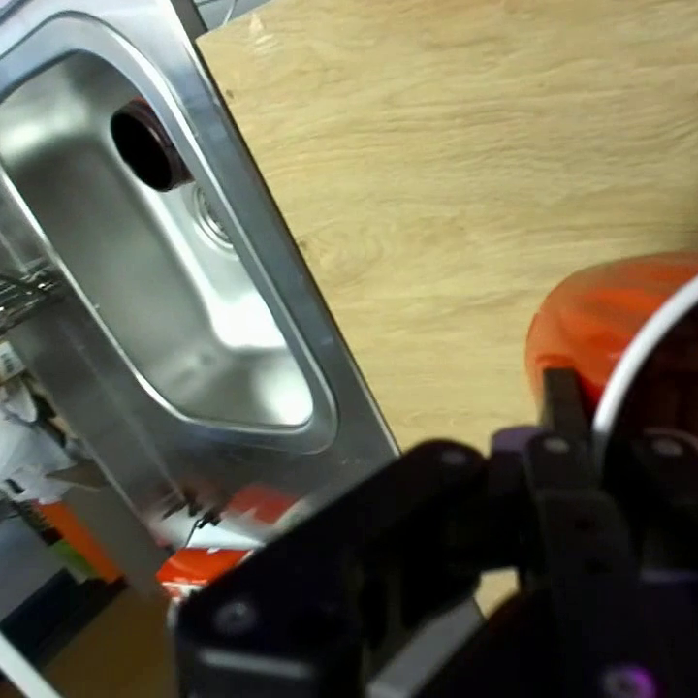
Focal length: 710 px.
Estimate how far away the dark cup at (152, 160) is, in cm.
70.3
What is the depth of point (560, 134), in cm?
38.4
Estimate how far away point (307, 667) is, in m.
0.087
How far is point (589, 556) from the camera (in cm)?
9.1
